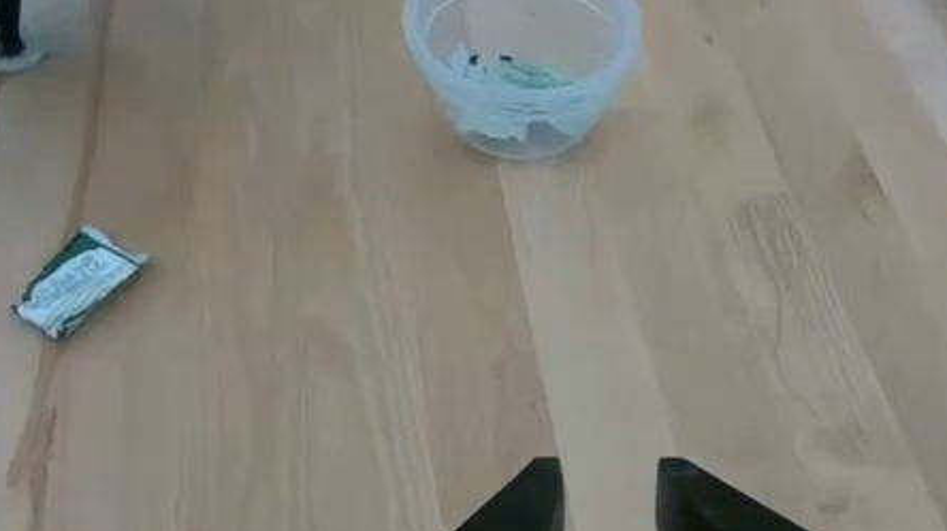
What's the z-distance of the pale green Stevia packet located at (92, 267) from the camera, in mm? 287 millimeters, roughly.
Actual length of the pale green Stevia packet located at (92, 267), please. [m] About 0.045 meters, I think.
